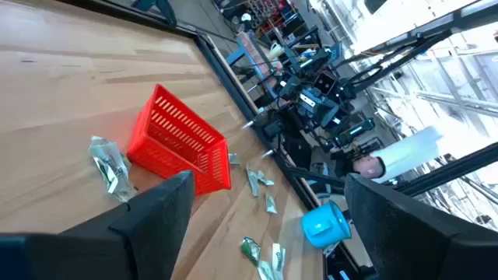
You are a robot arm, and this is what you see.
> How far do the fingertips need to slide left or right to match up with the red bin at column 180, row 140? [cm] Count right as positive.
-12.6
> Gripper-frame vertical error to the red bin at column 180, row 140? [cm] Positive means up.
-8.3
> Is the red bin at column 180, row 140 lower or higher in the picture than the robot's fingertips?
higher
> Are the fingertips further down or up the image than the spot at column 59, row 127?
down
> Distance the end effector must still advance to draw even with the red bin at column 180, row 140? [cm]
29.5
